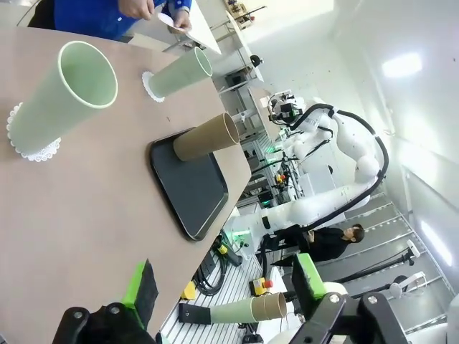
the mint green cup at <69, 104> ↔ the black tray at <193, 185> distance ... 49.3 centimetres
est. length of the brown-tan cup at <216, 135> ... 16.6 centimetres
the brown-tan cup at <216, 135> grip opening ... 7.0 centimetres
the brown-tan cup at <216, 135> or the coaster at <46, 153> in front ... the coaster
